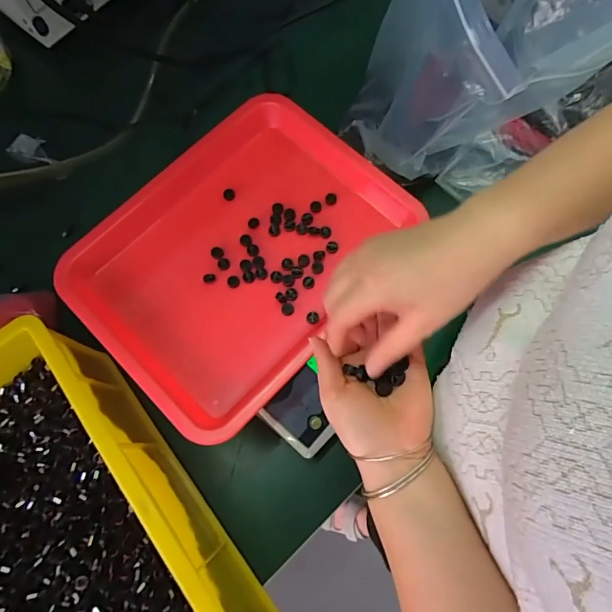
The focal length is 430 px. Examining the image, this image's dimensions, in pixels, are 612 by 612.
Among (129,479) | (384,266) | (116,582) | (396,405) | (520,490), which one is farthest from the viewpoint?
(116,582)

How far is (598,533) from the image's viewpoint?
160 millimetres

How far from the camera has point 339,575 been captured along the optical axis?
1.337 meters

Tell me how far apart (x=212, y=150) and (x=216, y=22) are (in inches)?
16.67

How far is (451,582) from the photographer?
27.1 centimetres

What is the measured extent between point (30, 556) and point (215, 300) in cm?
34.2

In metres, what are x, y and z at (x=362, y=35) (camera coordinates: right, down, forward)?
(0.093, -0.445, 0.709)

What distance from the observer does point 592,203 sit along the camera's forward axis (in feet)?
0.948

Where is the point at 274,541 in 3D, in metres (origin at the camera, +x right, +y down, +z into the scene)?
(-0.037, 0.280, 0.514)

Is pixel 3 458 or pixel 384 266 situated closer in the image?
pixel 384 266

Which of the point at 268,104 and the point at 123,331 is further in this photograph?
the point at 268,104

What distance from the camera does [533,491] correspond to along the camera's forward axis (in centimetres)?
18.8

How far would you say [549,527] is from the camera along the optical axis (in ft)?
0.588

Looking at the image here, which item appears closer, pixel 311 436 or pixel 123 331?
pixel 123 331

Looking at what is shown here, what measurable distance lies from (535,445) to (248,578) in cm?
42.8

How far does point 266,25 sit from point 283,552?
83.9 centimetres

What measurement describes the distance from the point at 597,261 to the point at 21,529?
0.602m

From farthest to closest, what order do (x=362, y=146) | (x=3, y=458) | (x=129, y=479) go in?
1. (x=362, y=146)
2. (x=3, y=458)
3. (x=129, y=479)

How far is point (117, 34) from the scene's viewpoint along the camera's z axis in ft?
2.463

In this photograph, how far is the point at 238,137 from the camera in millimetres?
501

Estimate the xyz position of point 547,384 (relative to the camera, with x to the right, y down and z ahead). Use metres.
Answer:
(0.114, 0.037, 0.203)

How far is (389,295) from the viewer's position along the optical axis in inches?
11.01

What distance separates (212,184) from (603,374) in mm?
426
